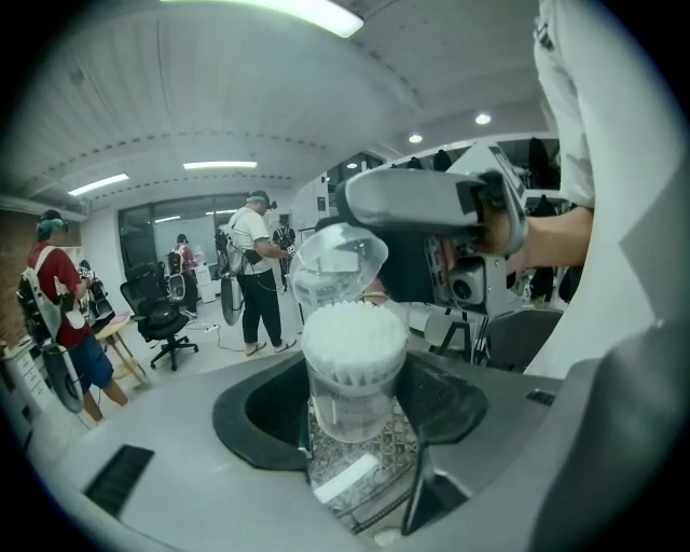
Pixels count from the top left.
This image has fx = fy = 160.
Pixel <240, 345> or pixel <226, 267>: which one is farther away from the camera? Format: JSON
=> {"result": "pixel <240, 345>"}
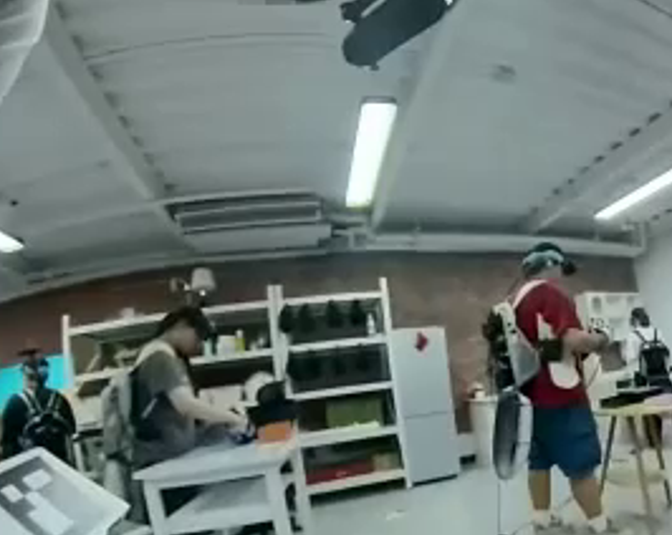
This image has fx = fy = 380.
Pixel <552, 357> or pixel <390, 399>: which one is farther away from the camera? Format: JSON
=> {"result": "pixel <390, 399>"}
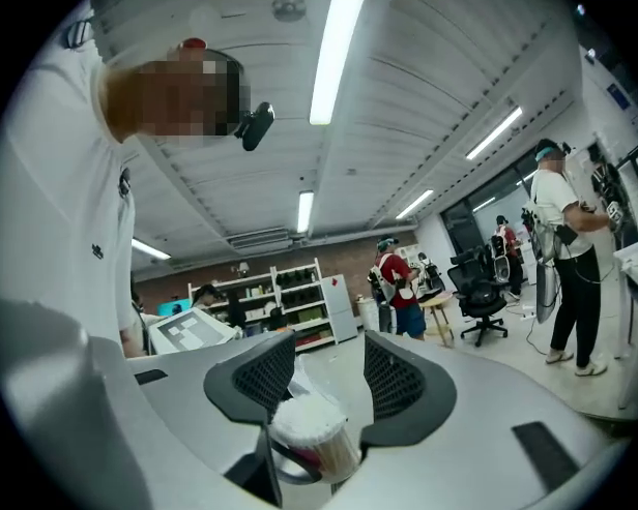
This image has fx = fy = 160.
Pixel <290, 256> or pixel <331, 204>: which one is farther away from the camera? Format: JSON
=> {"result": "pixel <290, 256>"}
